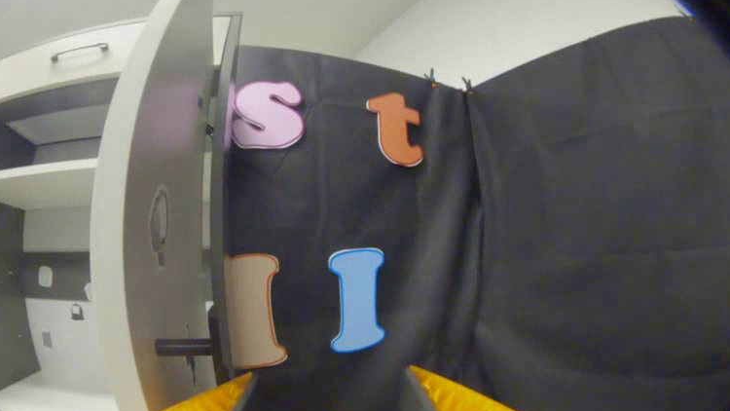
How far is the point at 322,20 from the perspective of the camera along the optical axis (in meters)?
1.96

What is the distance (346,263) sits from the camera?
0.83 metres

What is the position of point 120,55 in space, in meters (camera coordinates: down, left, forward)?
(-0.291, 0.362, 0.324)

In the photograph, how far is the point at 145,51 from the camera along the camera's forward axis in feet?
0.39

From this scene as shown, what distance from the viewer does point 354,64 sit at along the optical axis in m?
1.01

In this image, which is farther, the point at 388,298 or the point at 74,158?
the point at 388,298

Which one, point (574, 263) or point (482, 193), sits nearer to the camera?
point (574, 263)

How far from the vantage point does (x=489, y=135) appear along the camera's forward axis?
3.677ft

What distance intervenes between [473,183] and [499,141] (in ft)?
0.69

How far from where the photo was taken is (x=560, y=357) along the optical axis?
70.6 centimetres

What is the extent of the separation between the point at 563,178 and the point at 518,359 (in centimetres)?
66.7

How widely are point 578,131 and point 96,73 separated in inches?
46.29

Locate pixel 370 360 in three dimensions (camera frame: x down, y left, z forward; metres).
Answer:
(0.509, -0.028, 0.810)

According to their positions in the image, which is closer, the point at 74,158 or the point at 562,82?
the point at 74,158

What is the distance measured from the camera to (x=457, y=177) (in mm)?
1080

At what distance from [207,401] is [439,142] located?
3.637 ft

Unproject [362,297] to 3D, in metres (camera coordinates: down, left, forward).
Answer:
(0.288, 0.003, 0.835)

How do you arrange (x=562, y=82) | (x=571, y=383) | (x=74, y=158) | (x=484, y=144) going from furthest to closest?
(x=484, y=144)
(x=562, y=82)
(x=571, y=383)
(x=74, y=158)

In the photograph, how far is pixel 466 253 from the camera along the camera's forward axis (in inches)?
40.99

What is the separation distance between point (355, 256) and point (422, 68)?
1.41 metres

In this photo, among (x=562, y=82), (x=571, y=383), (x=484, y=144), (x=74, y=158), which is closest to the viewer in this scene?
(x=74, y=158)

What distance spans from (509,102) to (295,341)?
116.9 cm

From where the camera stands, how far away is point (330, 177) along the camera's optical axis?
86.0 centimetres
